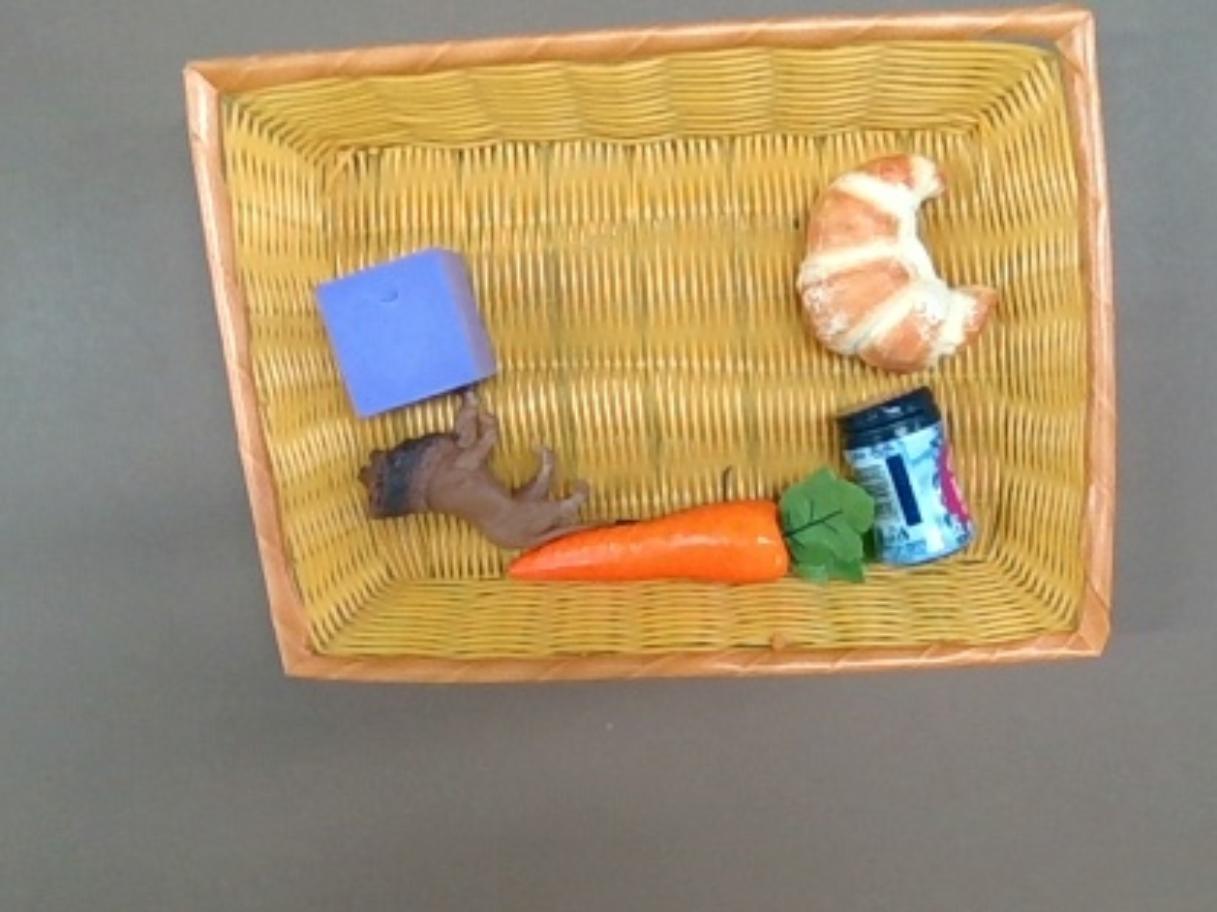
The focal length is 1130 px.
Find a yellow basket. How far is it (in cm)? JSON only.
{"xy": [620, 178], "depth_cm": 54.1}
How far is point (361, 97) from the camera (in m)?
0.493
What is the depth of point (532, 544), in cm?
56.0
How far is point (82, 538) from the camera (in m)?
0.591
